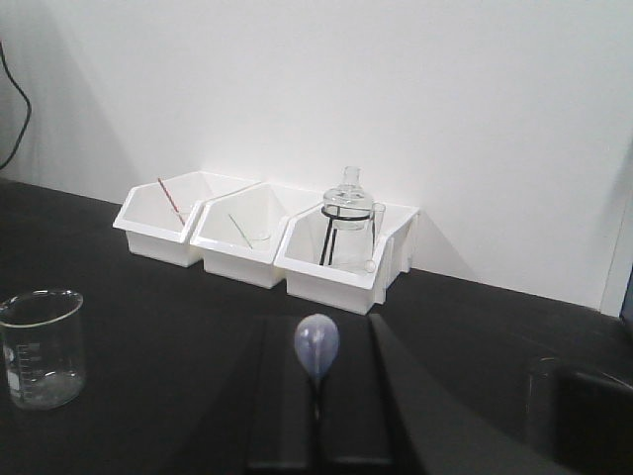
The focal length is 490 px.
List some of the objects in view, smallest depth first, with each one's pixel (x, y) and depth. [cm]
1. glass beaker: [41, 330], 45.9 cm
2. clear glass jar: [348, 199], 72.6 cm
3. glass beaker: [352, 250], 75.0 cm
4. white plastic bin: [300, 250], 76.3 cm
5. white plastic bin: [152, 228], 82.3 cm
6. white plastic bin: [239, 236], 87.4 cm

